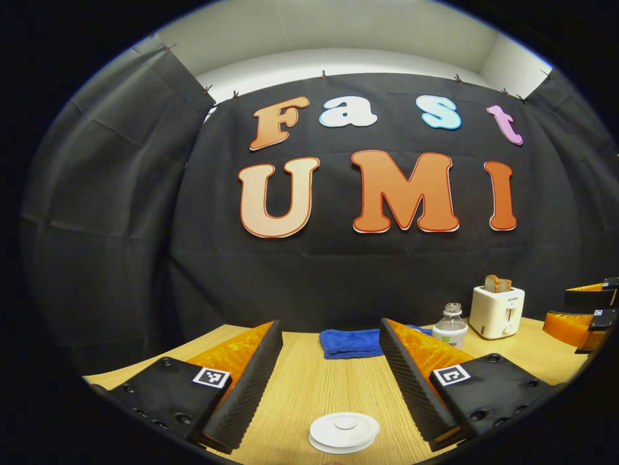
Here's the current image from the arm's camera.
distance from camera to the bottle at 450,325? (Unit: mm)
357 millimeters.

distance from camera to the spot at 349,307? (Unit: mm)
643 millimeters.

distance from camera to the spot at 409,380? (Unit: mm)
64 millimeters.

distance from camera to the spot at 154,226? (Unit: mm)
600 millimeters.

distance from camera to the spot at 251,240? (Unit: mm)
696 millimeters.

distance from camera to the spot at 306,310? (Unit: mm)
661 millimeters.

